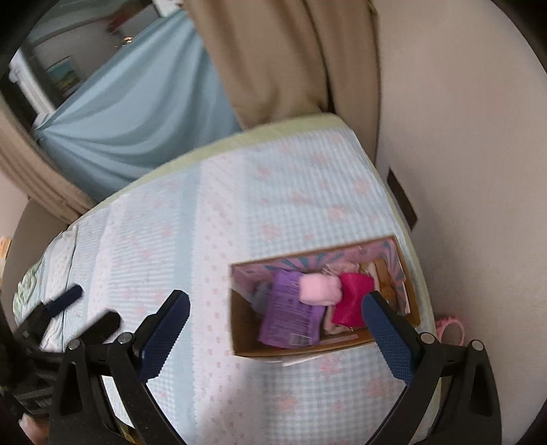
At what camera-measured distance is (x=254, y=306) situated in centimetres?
38.2

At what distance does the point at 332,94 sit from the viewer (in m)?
0.623

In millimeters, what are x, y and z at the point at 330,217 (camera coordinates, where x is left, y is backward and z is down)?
(-135, -478, -37)

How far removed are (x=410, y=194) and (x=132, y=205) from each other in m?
1.066

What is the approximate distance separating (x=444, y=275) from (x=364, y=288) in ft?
1.171

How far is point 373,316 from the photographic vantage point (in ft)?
0.313

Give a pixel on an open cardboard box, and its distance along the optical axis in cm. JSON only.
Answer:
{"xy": [241, 318], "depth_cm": 36.0}

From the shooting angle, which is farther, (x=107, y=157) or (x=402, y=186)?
(x=107, y=157)

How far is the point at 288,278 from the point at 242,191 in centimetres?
31.3

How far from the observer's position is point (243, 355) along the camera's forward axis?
1.005 feet

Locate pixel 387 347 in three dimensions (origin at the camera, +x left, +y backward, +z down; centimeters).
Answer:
(-5.4, -7.8, 5.3)

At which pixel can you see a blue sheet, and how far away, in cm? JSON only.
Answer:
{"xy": [136, 102], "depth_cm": 69.3}

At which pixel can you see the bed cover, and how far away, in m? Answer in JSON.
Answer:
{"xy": [171, 222], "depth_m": 0.624}

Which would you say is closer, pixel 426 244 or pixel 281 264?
pixel 281 264

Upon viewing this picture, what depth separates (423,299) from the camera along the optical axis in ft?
1.061

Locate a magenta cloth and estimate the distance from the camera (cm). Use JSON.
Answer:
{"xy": [354, 299], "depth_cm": 32.5}

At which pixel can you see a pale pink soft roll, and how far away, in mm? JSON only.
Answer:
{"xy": [319, 289], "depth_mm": 342}

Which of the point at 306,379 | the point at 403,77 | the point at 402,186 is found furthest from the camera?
the point at 402,186

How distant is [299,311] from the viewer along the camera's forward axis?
1.144 feet

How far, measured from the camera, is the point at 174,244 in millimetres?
580

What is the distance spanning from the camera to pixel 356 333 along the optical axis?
31.9 cm

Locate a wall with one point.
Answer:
(461, 137)

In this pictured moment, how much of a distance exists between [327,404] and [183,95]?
1.166 m
